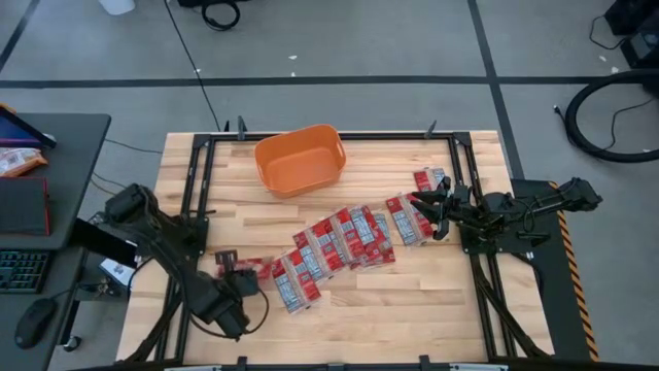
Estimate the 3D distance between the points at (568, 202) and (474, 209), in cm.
25.0
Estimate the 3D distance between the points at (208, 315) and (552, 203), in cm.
87.1
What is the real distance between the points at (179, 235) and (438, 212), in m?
0.681
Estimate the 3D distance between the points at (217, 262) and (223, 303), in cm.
15.7
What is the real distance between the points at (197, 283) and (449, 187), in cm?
65.7
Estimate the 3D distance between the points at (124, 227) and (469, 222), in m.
0.782
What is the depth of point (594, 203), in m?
0.871
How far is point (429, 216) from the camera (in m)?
0.857
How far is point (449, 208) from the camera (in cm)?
83.4
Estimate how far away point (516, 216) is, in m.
0.841
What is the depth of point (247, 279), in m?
0.803
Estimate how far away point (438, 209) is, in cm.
82.3
